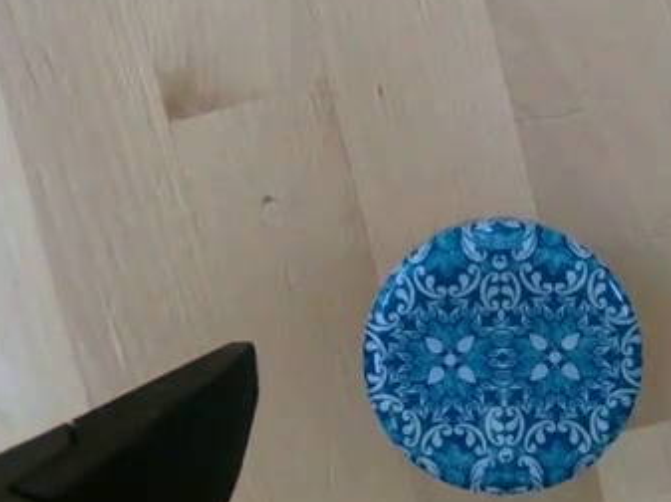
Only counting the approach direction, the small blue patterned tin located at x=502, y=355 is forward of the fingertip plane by 1.1 inches.
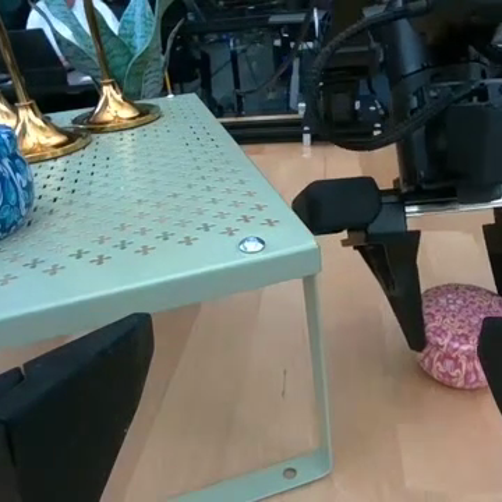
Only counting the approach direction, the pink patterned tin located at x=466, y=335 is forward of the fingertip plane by 5.2 inches.
